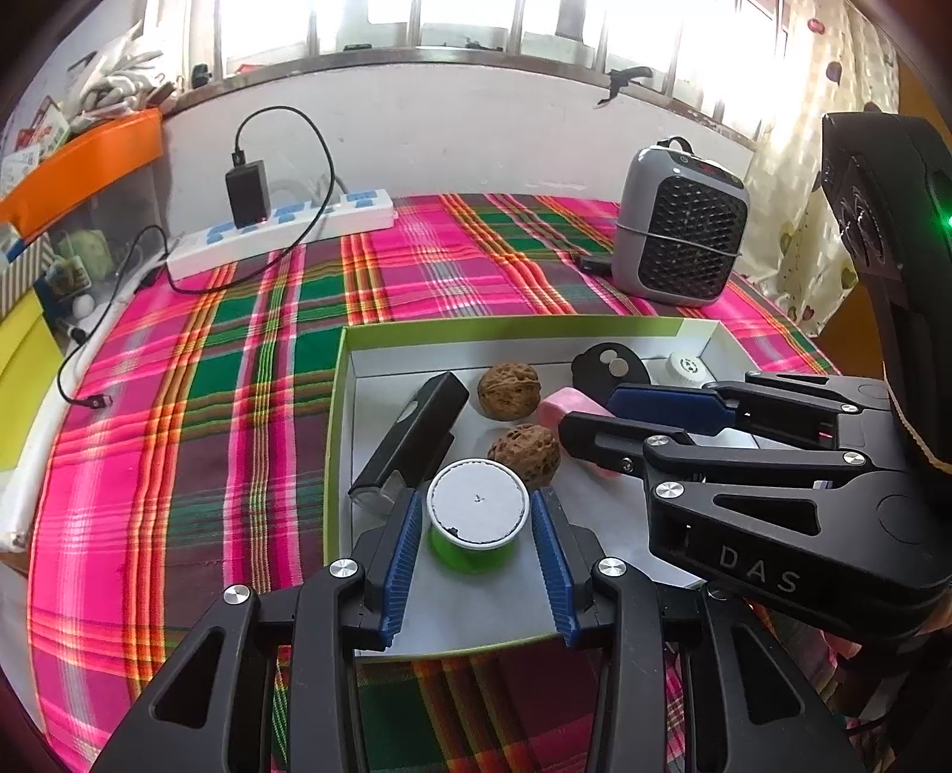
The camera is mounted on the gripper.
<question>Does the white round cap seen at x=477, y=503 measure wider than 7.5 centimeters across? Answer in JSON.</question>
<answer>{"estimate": false}</answer>
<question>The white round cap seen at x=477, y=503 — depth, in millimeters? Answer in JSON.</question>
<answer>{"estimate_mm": 117}</answer>
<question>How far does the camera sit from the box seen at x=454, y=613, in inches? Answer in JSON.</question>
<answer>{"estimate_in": 4.7}</answer>
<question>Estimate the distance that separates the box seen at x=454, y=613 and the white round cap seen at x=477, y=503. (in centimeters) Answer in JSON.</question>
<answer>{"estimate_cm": 4.6}</answer>
